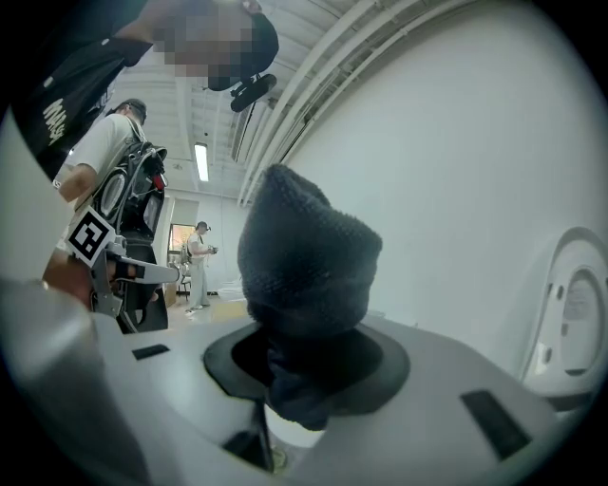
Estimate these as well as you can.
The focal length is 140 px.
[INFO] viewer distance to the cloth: 0.06 metres
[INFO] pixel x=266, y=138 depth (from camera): 1.57 metres
